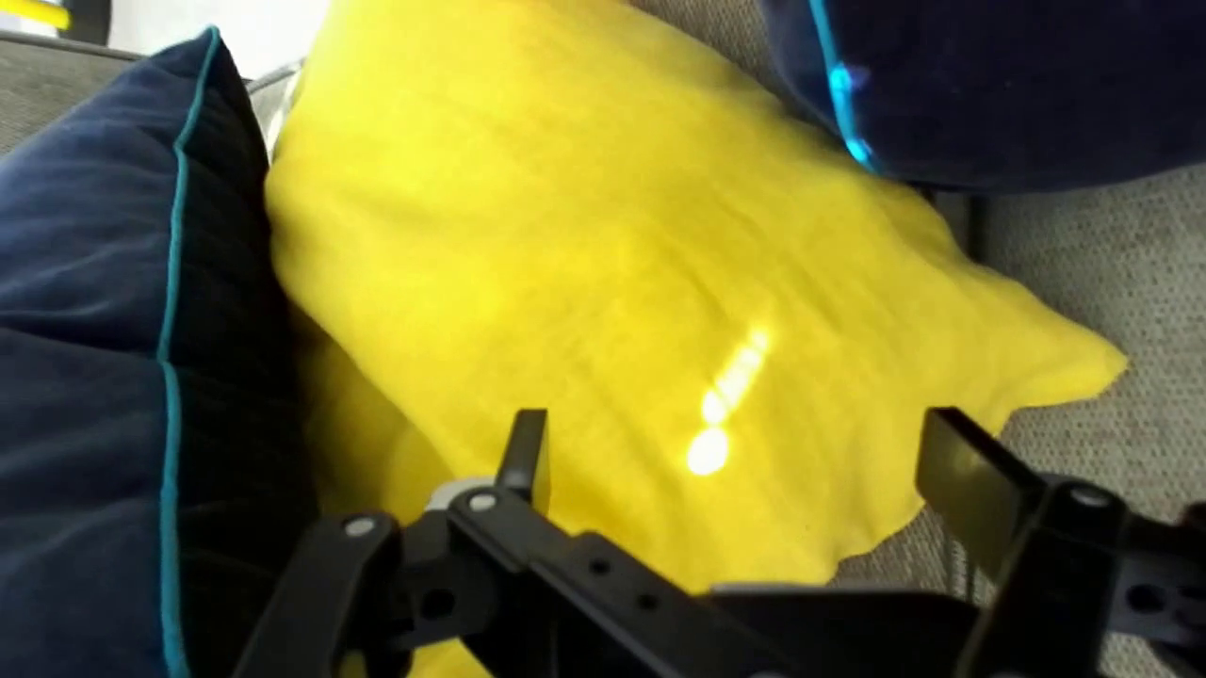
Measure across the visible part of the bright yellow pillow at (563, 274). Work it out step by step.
Physical size ≈ 32.7 cm
Edges: (269, 208), (1094, 393)
Apparent size = √((1094 − 269)² + (393 − 208)²) = 845 px
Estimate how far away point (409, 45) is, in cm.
26.4
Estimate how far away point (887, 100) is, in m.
0.192
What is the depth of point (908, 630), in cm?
8.8
